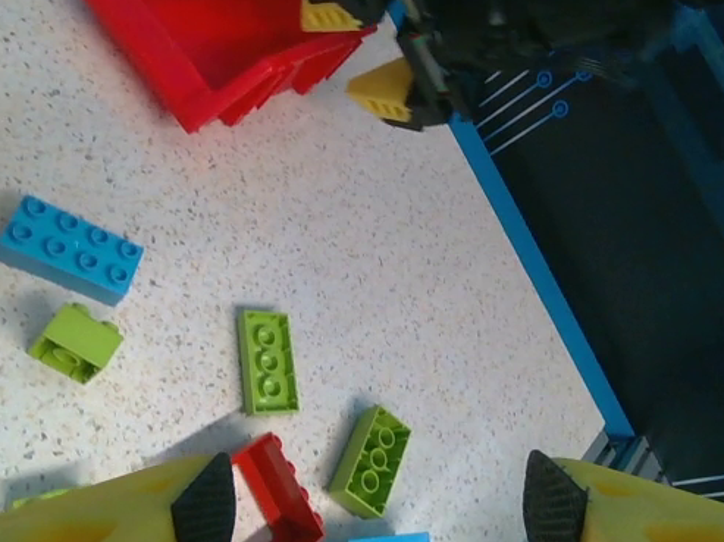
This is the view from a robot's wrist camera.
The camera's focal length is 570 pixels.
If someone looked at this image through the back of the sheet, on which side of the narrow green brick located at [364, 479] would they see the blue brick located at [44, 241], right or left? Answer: Right.
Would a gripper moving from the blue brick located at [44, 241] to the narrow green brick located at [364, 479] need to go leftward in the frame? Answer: No.
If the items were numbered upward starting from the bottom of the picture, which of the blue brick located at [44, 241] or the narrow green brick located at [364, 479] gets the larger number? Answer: The blue brick.
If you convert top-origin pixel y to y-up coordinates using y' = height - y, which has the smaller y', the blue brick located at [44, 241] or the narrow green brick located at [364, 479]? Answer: The narrow green brick.
